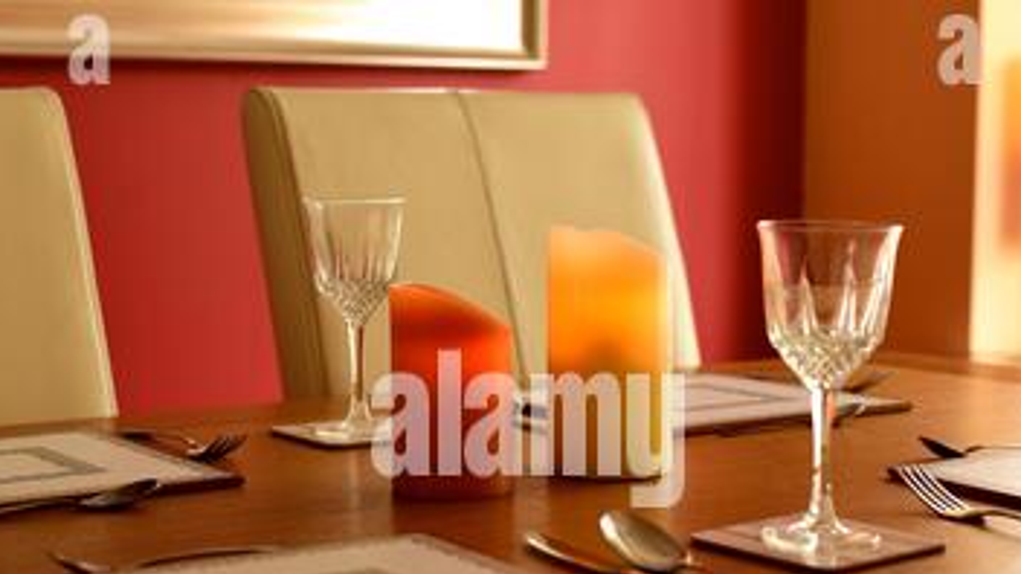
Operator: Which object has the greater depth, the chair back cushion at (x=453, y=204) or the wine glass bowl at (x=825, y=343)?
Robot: The chair back cushion is further away.
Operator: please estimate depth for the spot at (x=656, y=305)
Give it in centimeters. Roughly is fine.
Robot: Maybe 173 centimeters.
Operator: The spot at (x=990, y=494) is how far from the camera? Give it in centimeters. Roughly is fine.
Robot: 168 centimeters or so.
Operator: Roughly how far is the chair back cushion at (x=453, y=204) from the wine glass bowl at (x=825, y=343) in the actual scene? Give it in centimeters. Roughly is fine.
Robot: 102 centimeters or so.
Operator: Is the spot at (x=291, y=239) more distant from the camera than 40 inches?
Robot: Yes.
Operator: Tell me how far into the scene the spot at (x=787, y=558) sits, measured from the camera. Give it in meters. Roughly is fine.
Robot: That's 1.48 meters.
